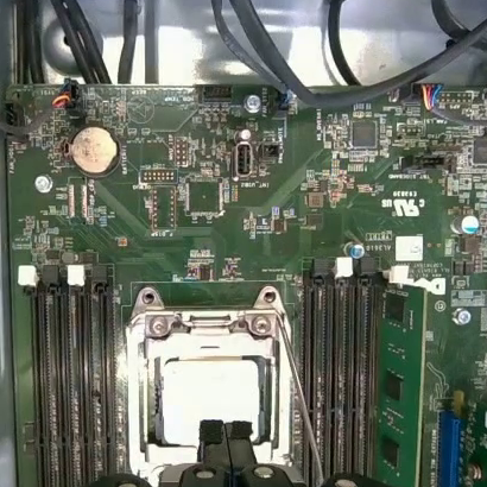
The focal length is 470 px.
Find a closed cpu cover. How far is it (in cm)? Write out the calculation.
Location: (202, 328)
Endpoints: (127, 386), (296, 375)
Size in the image = √((296 - 127)² + (386 - 375)²) = 169 px
True size ≈ 7.9 cm
Distance from the camera = focal length · true size / size in the image = 470 · 7.9 / 169 = 22.0 cm
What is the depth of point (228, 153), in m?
0.215
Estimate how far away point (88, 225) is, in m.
0.214
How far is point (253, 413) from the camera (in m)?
0.214
